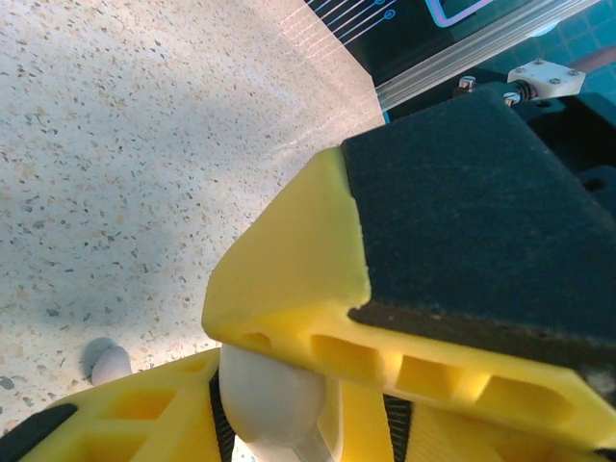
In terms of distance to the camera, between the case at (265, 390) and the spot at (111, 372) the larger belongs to the spot at (111, 372).
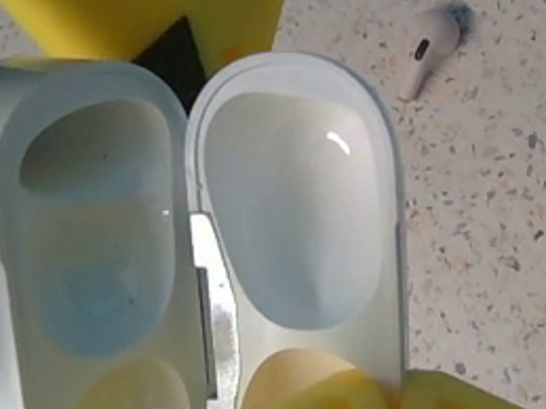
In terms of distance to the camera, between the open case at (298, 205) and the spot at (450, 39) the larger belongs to the spot at (450, 39).
